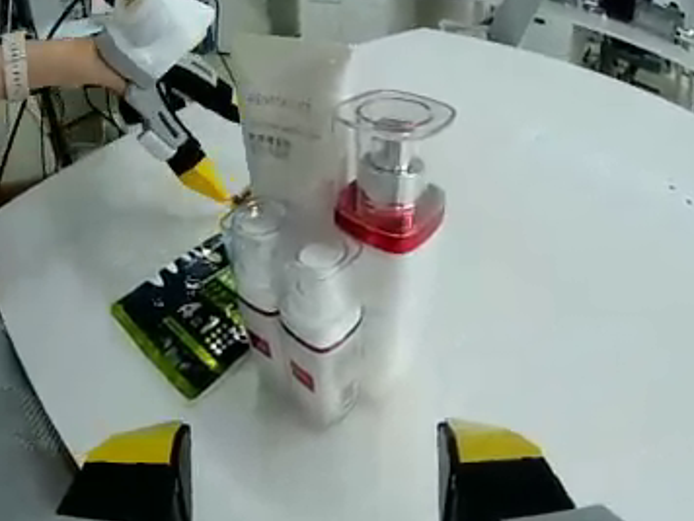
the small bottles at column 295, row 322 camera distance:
17 centimetres
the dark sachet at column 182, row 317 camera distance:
27 centimetres
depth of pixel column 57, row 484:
18 centimetres
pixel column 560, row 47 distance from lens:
179 centimetres
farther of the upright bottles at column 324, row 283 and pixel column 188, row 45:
pixel column 188, row 45
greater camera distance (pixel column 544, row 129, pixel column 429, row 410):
pixel column 544, row 129
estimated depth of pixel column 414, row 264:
16 centimetres
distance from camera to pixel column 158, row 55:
25 centimetres
